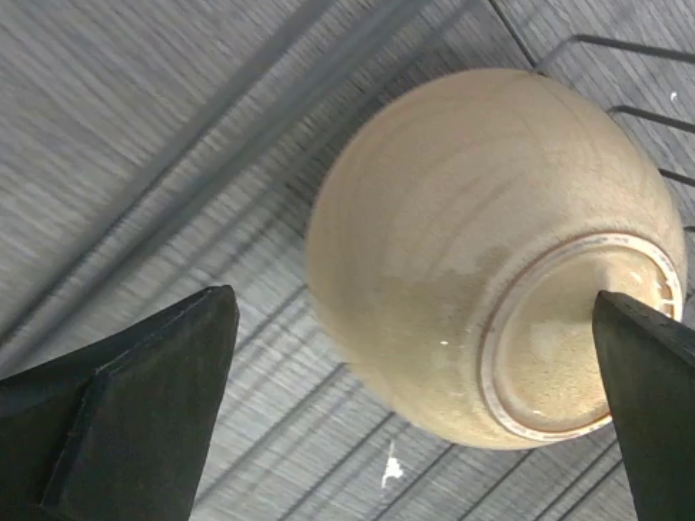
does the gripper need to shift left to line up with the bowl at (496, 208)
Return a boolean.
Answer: false
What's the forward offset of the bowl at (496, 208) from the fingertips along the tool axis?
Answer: That'd be 1.1 centimeters.
